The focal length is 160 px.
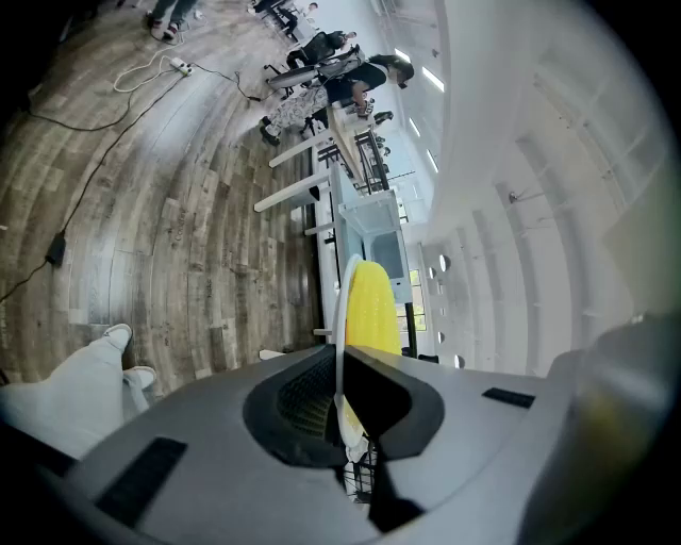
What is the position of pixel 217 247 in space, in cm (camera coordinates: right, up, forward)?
(-75.2, 13.9, 84.5)

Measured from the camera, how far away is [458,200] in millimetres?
3757

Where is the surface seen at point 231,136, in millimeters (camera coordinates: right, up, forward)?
(-881, 1083, 930)

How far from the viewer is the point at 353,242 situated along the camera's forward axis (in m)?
0.854

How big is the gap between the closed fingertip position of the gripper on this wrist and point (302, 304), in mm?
1515

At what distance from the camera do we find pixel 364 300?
0.117 m

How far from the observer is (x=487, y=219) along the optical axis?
354.2 cm

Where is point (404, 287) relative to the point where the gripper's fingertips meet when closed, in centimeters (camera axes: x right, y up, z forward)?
(34.8, -4.5, 73.9)

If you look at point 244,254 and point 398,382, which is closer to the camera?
point 398,382

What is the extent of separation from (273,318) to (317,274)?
830mm

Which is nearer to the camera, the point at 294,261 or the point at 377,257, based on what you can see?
the point at 377,257

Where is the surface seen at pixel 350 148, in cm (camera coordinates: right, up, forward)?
(10.9, 127.9, 145.5)

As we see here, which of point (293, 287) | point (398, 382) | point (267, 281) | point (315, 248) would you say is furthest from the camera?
point (315, 248)

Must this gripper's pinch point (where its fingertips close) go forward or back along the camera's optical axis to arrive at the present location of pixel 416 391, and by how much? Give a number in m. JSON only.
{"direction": "back", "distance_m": 0.056}

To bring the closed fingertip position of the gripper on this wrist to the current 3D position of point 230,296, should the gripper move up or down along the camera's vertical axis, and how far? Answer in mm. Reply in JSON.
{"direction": "down", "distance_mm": 111}

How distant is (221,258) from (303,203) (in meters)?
1.126

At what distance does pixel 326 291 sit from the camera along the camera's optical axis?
184.0cm

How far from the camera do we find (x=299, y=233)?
1678 millimetres

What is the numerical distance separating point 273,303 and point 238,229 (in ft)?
2.039

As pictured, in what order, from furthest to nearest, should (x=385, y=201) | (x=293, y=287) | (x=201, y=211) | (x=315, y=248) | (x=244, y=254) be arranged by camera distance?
(x=315, y=248), (x=293, y=287), (x=244, y=254), (x=201, y=211), (x=385, y=201)

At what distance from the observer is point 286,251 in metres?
1.450

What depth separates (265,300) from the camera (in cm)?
114.3

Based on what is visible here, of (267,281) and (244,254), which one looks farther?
(267,281)

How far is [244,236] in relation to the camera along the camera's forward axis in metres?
1.038

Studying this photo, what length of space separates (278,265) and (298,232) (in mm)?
507

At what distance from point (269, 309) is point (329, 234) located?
4.211 ft

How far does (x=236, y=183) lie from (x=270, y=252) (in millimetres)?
604
